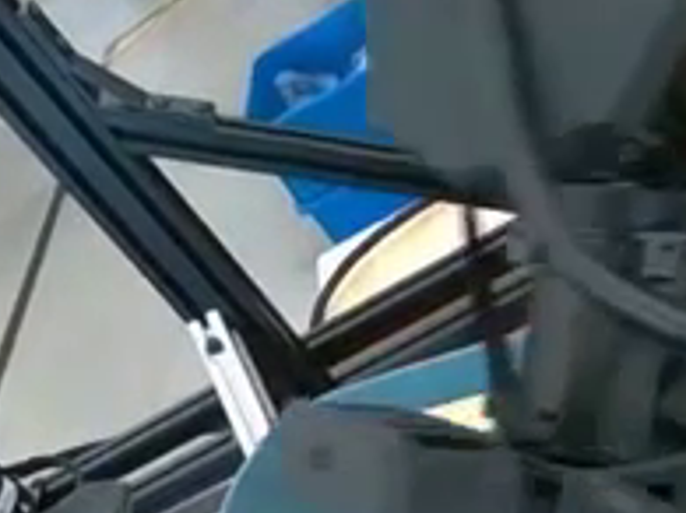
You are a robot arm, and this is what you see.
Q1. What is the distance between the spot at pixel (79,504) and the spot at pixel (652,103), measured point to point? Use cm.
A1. That's roughly 14.2 centimetres.

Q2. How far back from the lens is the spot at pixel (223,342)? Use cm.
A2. Estimated at 61.8 centimetres.

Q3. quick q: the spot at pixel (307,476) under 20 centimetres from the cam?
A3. No.

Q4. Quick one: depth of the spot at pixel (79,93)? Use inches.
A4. About 21.8 inches from the camera.

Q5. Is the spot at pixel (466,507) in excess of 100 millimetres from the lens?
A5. Yes.

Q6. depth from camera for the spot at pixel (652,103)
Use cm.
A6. About 20.6 centimetres from the camera.

